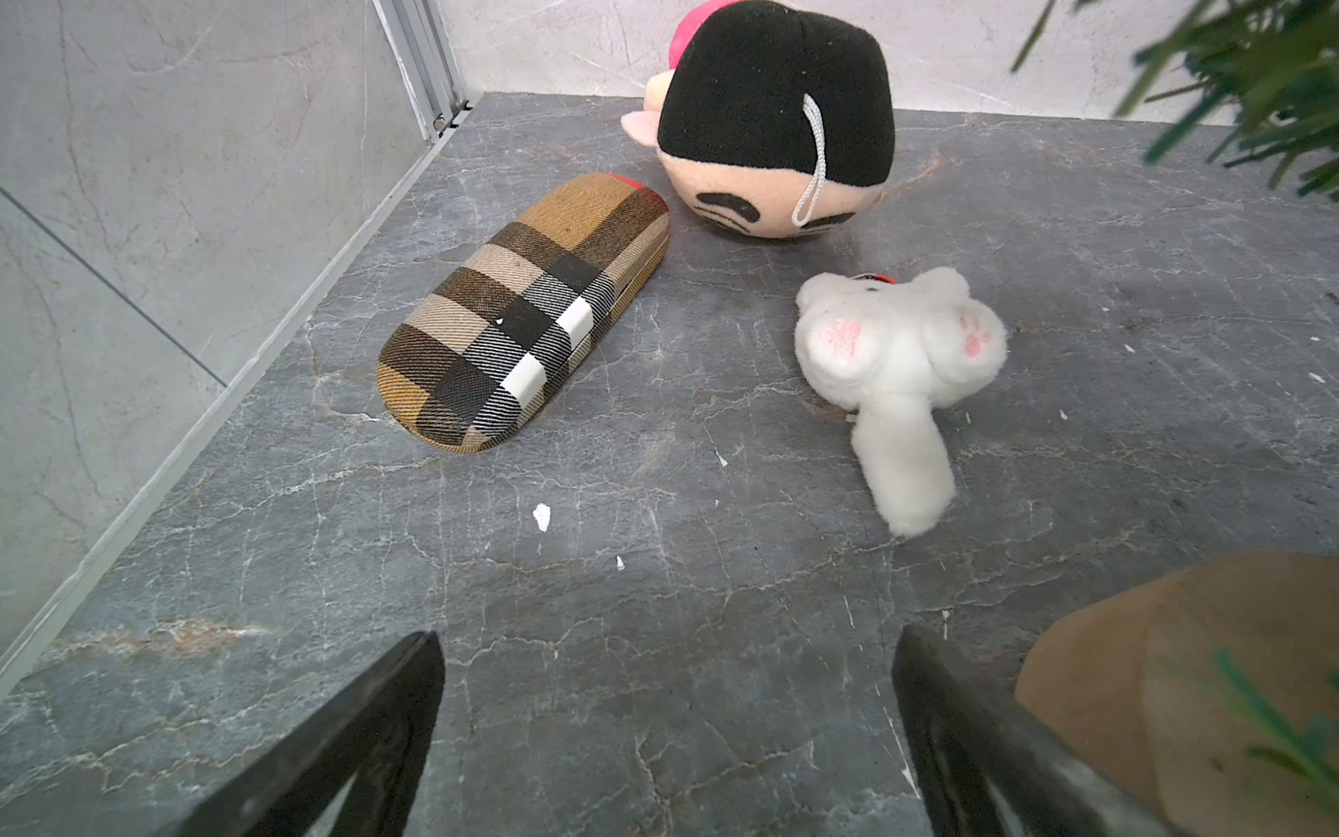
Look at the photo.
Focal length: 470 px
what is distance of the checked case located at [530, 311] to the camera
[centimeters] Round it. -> 19 centimeters
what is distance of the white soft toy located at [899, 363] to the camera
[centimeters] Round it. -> 17 centimeters
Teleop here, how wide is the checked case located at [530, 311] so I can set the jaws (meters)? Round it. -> 0.06 meters
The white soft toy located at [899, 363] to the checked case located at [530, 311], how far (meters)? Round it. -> 0.14 meters
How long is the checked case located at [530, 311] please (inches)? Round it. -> 6 inches
